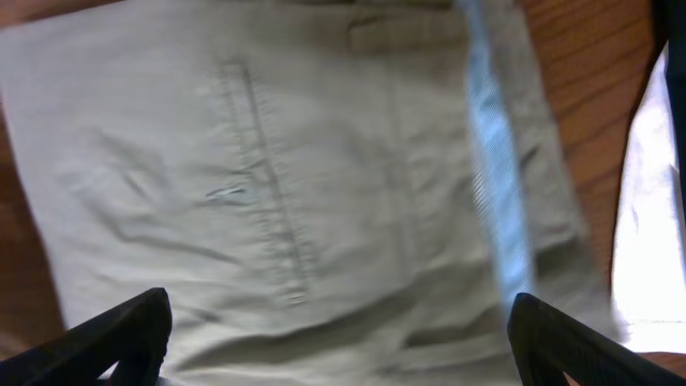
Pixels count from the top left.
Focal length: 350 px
**Estimate the extra distance from the camera to the point at (x=55, y=294) compared with the point at (x=298, y=34). [inches] Leave out the unit.**
2.0

**How much distance lies between the point at (x=327, y=164) and the point at (x=307, y=280), point to point, in inches? Leave out the unit.**
3.0

**Give me the direct distance from the point at (x=55, y=294) to the point at (x=294, y=233). [inches] Leave out the unit.**
7.3

